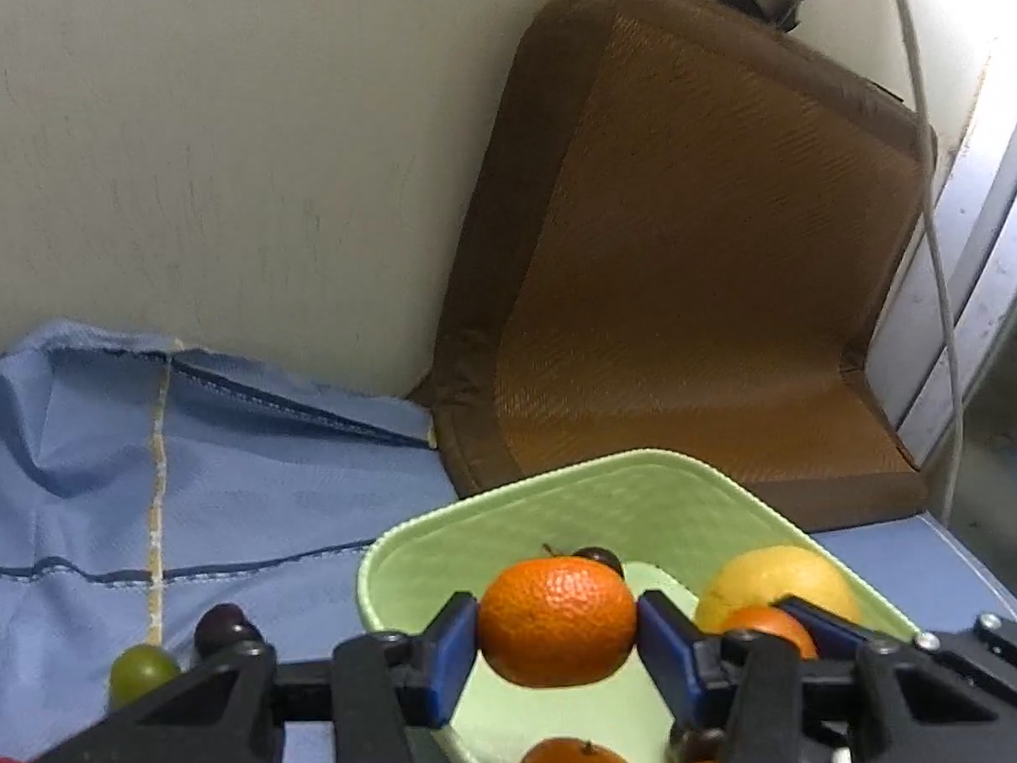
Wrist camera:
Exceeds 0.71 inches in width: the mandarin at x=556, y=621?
Yes.
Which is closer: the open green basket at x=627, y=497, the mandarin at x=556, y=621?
The mandarin.
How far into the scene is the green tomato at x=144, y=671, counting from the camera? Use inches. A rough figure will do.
6 inches.
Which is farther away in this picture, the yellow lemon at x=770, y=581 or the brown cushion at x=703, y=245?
The brown cushion.
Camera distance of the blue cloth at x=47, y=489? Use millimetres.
210 millimetres.
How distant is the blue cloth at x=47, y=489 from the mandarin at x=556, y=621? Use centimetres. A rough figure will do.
25 centimetres.
